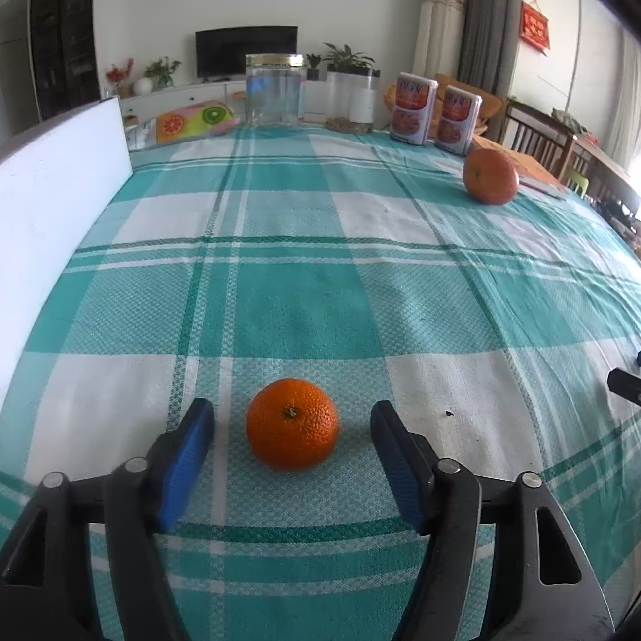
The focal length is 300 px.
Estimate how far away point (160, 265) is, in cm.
18.3
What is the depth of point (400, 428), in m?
0.092
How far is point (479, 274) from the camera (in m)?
0.187
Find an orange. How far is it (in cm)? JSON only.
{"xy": [292, 423], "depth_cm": 9.8}
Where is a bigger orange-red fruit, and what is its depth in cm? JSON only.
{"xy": [489, 172], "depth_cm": 24.1}
